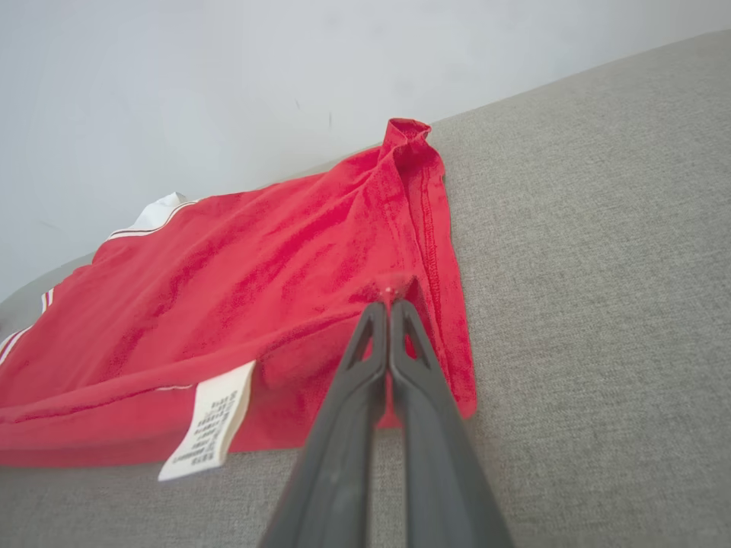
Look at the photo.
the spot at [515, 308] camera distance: 0.17 m
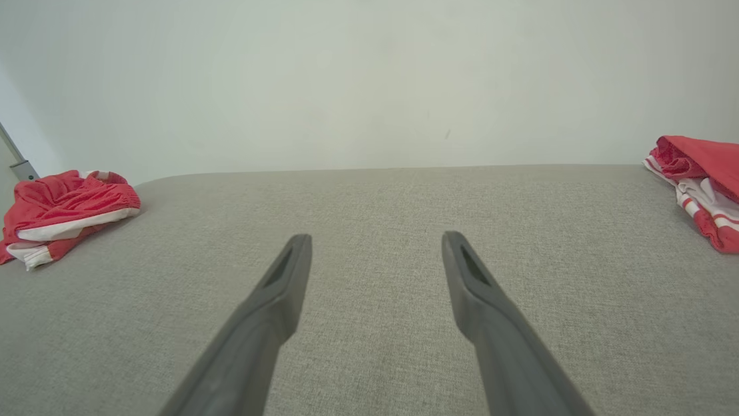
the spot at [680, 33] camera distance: 0.42 m
